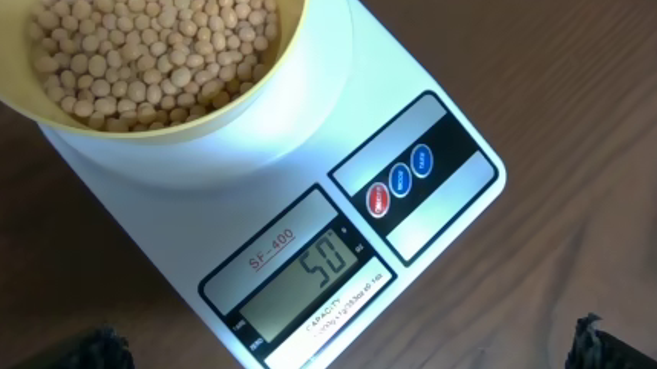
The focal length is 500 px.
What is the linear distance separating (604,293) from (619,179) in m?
0.06

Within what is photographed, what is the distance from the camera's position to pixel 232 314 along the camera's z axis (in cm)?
20.7

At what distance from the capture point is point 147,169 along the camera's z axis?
202 mm

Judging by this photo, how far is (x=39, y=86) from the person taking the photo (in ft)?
0.60

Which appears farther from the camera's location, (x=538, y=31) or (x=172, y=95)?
(x=538, y=31)

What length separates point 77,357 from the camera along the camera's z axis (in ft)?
0.29

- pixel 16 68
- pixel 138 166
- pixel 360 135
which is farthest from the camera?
pixel 360 135

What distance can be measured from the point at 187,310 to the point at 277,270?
46 mm

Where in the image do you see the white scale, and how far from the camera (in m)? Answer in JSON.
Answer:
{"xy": [166, 238], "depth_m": 0.208}

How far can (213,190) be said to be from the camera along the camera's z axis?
214mm

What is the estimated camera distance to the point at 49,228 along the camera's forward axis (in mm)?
226

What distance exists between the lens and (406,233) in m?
0.23

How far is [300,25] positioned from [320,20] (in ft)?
0.20

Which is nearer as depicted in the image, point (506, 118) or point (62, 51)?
point (62, 51)

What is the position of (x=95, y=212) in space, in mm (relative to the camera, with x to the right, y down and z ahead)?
(-105, 12, 230)

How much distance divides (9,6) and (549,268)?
257mm

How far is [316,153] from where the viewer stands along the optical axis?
22.5 centimetres

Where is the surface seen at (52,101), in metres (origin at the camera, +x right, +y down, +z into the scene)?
(-0.100, -0.030, 0.185)
